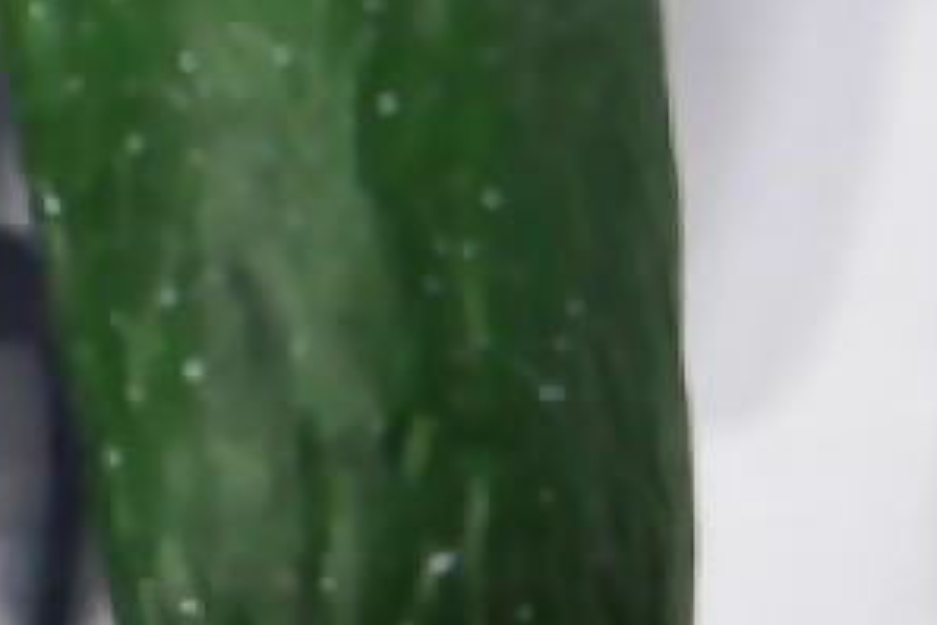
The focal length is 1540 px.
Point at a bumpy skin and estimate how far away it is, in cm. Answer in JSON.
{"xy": [326, 20], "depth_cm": 8.4}
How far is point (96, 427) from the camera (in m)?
0.10
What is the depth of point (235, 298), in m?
0.09
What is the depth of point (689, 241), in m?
0.23
